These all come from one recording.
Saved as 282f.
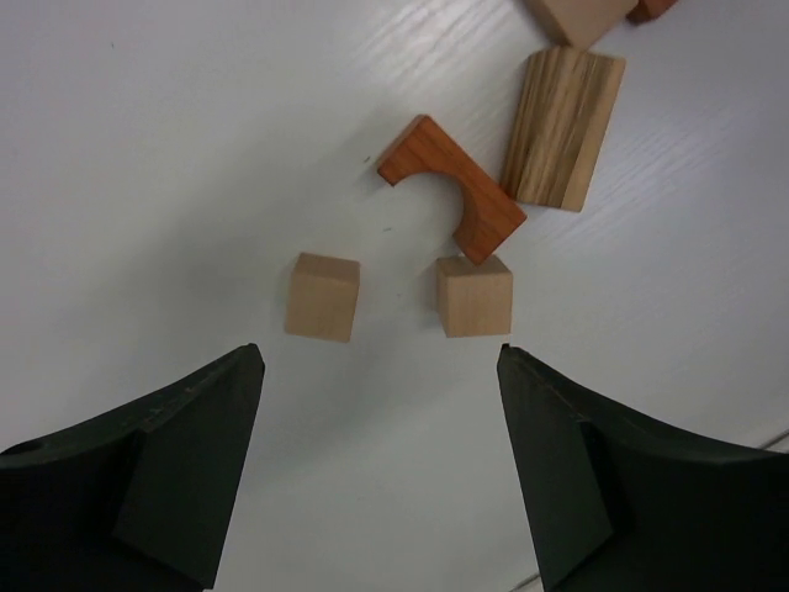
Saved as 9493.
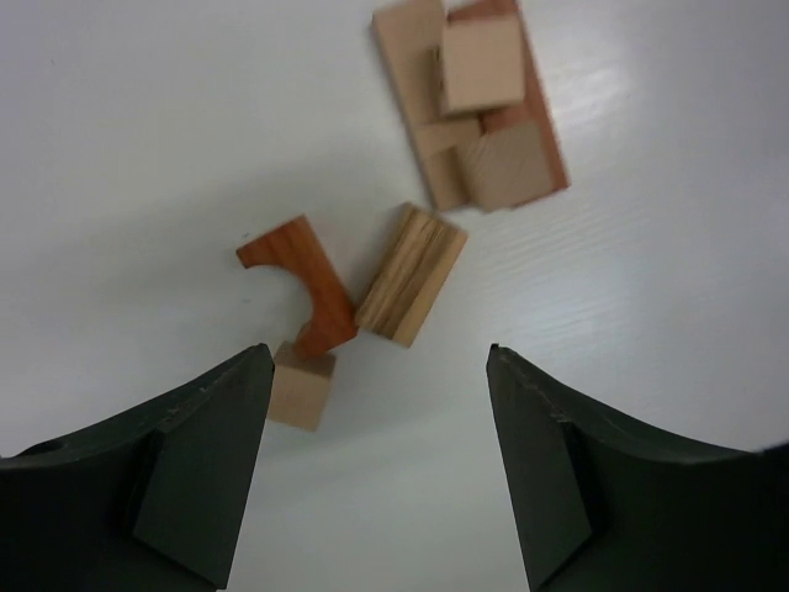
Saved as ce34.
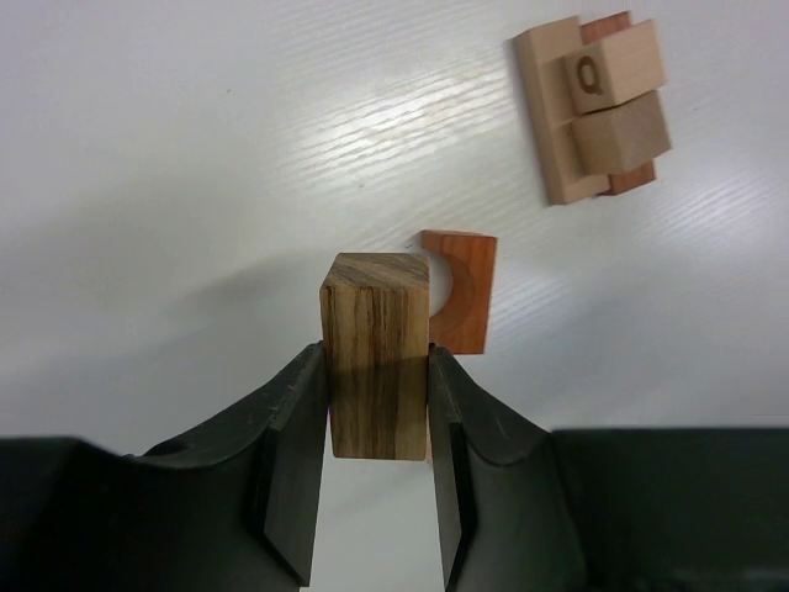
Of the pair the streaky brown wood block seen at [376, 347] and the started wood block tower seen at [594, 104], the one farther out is the started wood block tower.
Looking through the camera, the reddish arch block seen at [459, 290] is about 250 millimeters away.
